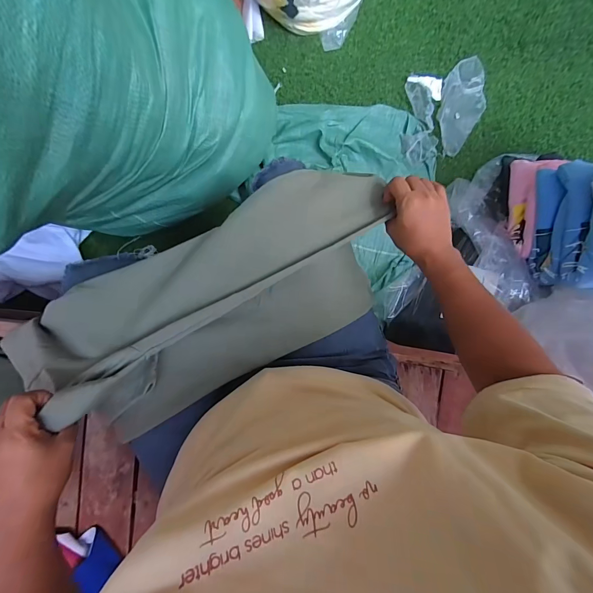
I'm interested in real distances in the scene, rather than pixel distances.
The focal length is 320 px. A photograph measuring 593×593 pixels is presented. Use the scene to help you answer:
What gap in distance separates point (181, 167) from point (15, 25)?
0.326 meters

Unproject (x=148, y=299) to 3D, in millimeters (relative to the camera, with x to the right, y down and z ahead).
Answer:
(-177, 4, 379)

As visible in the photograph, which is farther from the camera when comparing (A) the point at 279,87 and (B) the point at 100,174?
(A) the point at 279,87

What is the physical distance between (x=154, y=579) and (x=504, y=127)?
46.10 inches

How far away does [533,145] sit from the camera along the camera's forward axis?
35.83 inches

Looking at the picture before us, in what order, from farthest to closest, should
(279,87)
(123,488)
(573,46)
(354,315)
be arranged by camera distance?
(573,46)
(279,87)
(123,488)
(354,315)

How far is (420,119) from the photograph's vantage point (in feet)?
2.776

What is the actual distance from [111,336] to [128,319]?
2.6 centimetres

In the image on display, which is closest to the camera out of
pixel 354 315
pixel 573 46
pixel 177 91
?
pixel 354 315

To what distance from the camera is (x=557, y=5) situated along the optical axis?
0.880 meters

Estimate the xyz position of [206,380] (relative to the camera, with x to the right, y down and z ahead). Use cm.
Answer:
(-10.6, 9.9, 37.6)

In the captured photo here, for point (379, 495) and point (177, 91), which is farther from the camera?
point (177, 91)

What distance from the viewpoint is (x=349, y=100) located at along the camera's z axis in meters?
0.834

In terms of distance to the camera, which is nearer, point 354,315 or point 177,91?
point 354,315

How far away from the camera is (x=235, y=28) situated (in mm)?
507

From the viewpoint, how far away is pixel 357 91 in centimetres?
83.4

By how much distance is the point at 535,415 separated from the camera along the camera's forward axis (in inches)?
8.79

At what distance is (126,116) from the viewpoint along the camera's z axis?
15.48 inches

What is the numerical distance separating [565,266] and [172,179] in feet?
2.760

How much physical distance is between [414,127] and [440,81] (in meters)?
0.140

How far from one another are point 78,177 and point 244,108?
320mm

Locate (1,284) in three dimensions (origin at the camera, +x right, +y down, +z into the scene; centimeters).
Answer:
(-66.3, -2.7, 71.3)

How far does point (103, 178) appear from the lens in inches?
17.09
